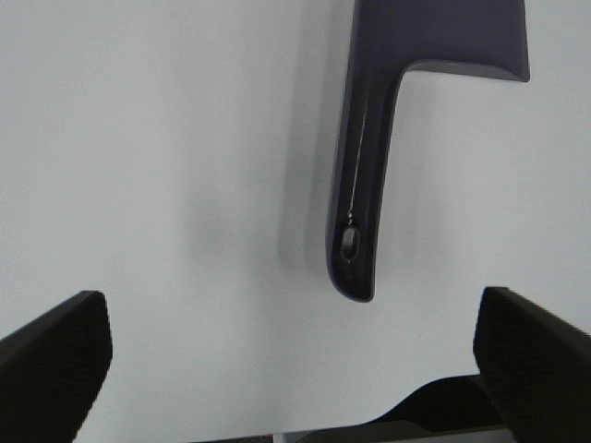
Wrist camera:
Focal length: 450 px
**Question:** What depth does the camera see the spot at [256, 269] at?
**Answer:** approximately 12.2 inches

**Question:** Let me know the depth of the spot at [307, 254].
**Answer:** approximately 12.2 inches

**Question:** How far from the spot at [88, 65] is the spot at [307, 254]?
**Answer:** approximately 7.6 inches

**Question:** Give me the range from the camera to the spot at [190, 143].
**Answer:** approximately 12.1 inches

